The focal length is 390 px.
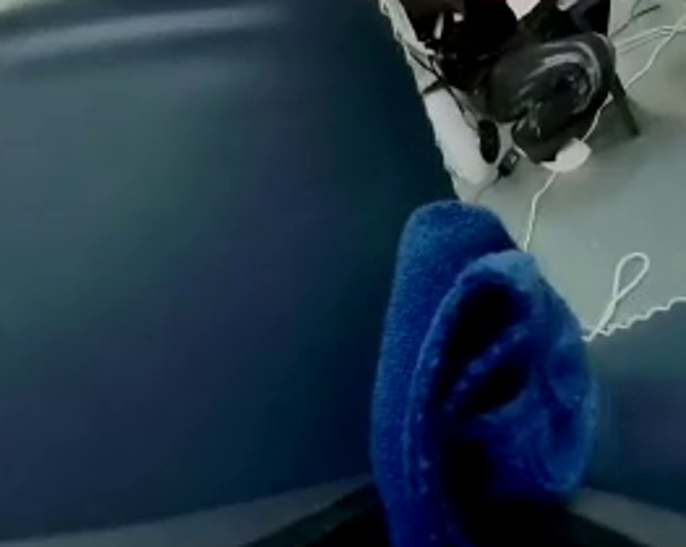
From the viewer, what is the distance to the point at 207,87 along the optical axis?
0.439 feet

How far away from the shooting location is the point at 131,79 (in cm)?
13.0

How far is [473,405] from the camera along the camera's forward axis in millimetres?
76

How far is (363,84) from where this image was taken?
0.483 feet

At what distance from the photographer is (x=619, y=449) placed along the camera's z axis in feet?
0.42

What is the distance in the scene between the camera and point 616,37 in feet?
4.34

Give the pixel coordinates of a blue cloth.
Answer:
[468,371]

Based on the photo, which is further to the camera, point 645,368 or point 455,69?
point 455,69

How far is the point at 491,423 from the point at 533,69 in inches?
40.31

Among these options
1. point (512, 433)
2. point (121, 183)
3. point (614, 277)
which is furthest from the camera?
point (614, 277)

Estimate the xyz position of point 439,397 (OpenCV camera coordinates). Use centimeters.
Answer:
(1.9, 2.6, 7.6)

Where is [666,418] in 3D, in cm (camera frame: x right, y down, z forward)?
(12.7, 6.0, 11.7)

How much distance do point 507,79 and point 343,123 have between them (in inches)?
40.49

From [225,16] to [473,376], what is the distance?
0.15 metres

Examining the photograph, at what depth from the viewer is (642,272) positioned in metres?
0.64

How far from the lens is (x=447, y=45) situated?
1050mm

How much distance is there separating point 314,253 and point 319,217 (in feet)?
0.04

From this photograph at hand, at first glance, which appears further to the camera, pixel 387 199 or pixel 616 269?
pixel 616 269
